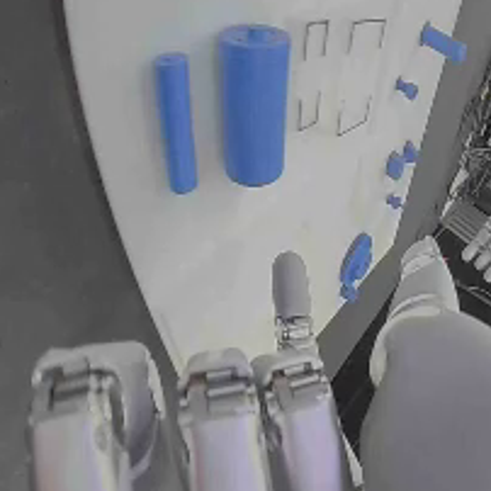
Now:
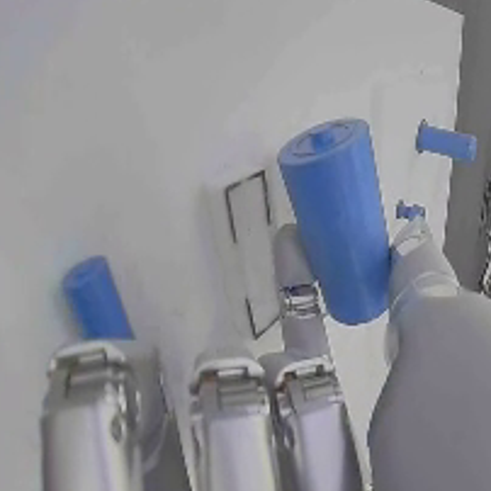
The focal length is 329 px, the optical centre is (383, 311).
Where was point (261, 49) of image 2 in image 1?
out of view
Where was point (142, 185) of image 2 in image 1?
out of view
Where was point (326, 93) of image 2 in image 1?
out of view
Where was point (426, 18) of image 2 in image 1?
out of view
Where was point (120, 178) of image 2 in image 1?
out of view
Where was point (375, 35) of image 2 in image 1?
out of view
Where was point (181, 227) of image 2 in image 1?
hidden
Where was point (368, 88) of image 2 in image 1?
out of view
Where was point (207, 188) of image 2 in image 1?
[290, 16]
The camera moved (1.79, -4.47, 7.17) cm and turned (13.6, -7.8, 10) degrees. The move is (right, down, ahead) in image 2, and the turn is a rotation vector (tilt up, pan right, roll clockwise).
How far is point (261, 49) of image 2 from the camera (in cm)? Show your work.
Match in image 1: out of view, so can't triangulate
Estimated depth: about 10.8 cm
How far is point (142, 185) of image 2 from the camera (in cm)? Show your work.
Match in image 1: out of view, so can't triangulate
Estimated depth: about 8.5 cm
